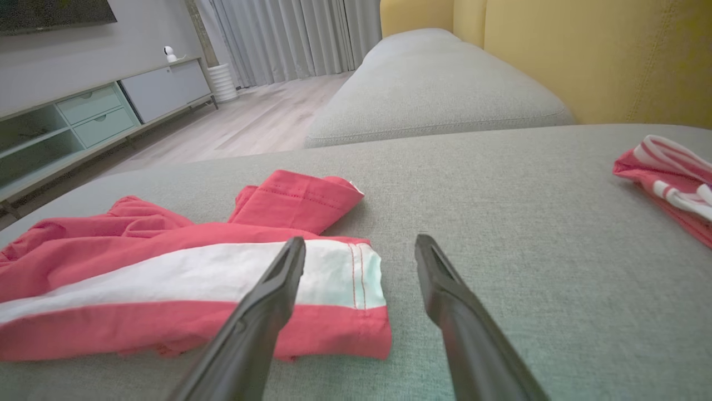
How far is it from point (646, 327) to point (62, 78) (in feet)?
9.052

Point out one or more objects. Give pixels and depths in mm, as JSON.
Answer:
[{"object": "leg hem", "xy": [361, 278], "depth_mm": 147}]

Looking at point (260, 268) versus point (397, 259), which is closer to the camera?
point (260, 268)

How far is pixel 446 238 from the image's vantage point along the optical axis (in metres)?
0.196

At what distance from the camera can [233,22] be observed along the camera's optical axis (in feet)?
10.675

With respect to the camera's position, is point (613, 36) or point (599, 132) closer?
point (599, 132)

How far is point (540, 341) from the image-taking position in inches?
5.28

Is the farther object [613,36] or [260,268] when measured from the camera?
[613,36]

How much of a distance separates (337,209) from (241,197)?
0.243 ft

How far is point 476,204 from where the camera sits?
22.2cm

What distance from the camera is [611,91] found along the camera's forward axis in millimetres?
447

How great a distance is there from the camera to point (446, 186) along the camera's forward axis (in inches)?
9.77

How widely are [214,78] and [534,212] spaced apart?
3.483 metres

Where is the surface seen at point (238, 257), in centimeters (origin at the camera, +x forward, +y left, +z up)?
(15.2, 6.5, -1.9)

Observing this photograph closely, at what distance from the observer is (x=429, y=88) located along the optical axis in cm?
60.9

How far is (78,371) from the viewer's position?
16.8 centimetres

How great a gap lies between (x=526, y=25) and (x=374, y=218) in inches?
36.26

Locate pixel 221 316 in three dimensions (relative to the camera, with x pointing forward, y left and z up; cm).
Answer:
(12.9, 6.4, -4.4)
